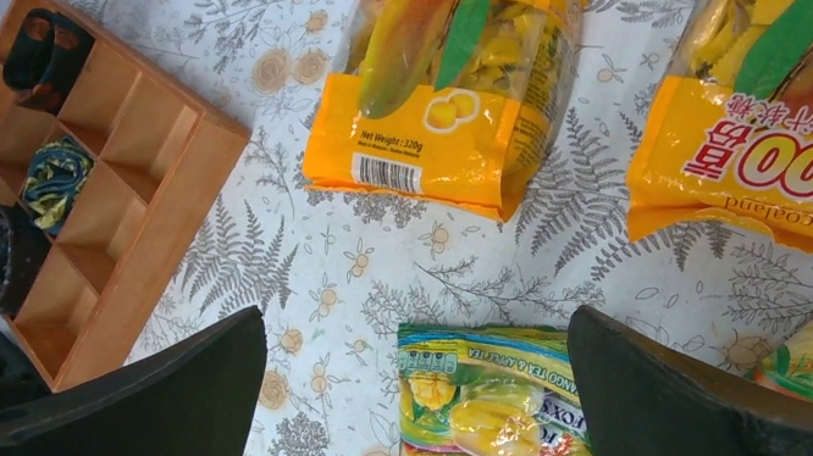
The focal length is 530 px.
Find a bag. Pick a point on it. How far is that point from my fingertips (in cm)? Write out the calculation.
Where the fingertips would meet: pixel (416, 316), depth ≈ 14.9 cm
Bag: pixel (447, 89), depth ≈ 28.5 cm
Ahead = object depth − fingertip depth = 28.5 − 14.9 = 13.6 cm
Right of the fingertips ≈ 1.6 cm
Down from the fingertips ≈ -10.6 cm
Straight-line distance = √(ahead² + right² + down²) = √(13.6² + 1.6² + (-10.6)²) = 17.3 cm
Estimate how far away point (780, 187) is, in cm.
21.4
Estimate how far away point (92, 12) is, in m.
0.560
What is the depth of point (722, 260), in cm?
27.3
